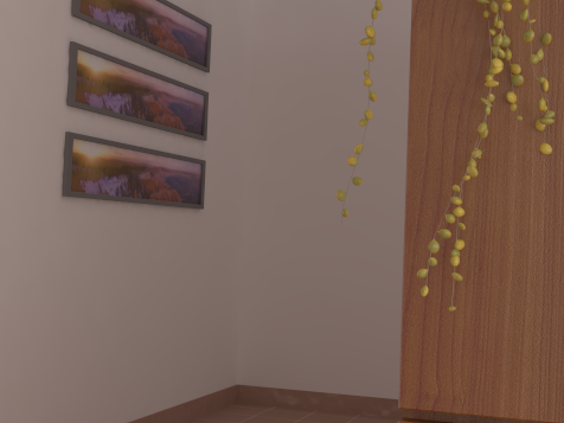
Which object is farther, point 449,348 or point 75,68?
point 75,68

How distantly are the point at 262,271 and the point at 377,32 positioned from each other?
1473 millimetres

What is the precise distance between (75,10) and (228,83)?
171 centimetres

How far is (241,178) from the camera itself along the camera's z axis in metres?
5.89

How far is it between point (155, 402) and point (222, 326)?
87cm

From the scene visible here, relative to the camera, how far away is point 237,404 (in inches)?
230

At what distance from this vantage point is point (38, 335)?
3.88 m

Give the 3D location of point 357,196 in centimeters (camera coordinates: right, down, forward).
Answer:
(41, -9, 576)

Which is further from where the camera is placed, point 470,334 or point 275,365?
point 275,365

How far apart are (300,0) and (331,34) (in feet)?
0.90

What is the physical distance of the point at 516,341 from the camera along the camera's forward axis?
2.84 ft

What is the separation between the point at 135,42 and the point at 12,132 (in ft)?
3.44

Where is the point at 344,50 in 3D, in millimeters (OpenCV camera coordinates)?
(344, -894, 5813)

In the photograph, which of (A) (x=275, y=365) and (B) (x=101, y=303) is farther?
(A) (x=275, y=365)

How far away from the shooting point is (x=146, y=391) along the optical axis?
4793 millimetres

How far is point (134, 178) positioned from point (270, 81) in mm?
1588

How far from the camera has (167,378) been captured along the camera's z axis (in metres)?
5.02

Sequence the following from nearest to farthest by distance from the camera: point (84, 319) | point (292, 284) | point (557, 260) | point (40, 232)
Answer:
point (557, 260) < point (40, 232) < point (84, 319) < point (292, 284)

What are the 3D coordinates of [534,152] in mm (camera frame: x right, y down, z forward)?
(207, -49, 866)

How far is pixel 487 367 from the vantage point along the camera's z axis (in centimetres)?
87

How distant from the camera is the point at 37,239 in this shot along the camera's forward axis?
151 inches

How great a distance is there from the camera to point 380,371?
18.7 feet

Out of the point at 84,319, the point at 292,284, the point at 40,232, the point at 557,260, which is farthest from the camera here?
the point at 292,284
